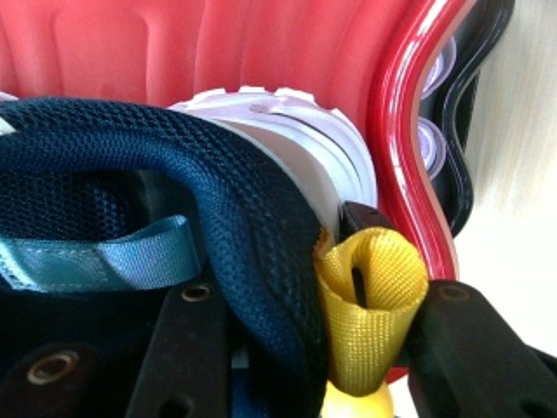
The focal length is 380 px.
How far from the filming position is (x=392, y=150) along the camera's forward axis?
0.157 m

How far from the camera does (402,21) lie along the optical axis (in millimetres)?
143

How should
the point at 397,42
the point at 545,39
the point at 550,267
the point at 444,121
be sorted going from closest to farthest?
the point at 397,42 < the point at 444,121 < the point at 545,39 < the point at 550,267

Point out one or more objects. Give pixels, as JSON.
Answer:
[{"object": "navy mesh heel collar", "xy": [120, 141]}, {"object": "red shelf", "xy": [161, 53]}]

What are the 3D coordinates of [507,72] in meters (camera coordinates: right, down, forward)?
(0.233, -0.140, 0.389)

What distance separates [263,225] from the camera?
0.075 metres

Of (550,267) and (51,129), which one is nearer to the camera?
(51,129)

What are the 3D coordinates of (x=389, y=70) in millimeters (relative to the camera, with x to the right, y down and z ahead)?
(43, -54, 148)

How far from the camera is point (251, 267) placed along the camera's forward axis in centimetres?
7.2

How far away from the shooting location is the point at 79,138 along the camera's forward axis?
0.075m

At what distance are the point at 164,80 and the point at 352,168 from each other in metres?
0.084

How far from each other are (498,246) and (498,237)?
0.010 meters

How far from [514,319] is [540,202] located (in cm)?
13.8

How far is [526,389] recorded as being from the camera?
51 millimetres

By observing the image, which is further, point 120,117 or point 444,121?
point 444,121

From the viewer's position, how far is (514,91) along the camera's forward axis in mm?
390

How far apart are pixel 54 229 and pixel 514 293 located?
0.478 metres

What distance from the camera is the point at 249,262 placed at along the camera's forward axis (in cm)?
7.2
